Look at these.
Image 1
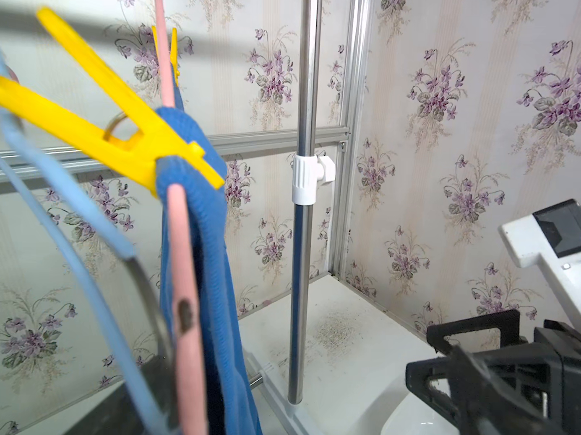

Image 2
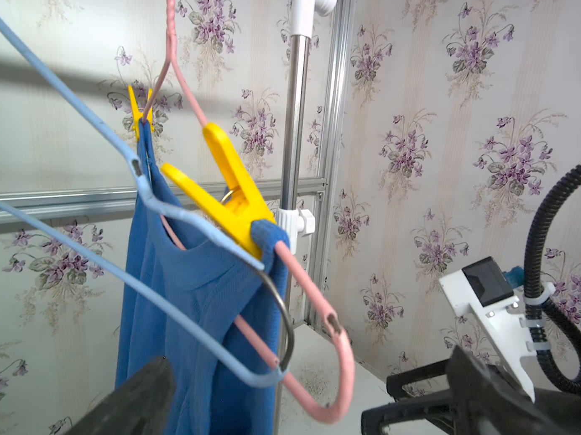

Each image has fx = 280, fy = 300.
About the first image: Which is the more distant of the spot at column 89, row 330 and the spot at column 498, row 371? spot at column 89, row 330
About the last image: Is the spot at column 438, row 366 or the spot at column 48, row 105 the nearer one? spot at column 438, row 366
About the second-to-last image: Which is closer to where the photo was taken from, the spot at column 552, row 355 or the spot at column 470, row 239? spot at column 552, row 355
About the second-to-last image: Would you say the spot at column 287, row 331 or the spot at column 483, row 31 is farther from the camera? spot at column 287, row 331
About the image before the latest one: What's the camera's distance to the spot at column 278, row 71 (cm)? 58.6
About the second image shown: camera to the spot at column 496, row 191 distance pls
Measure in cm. 50.4
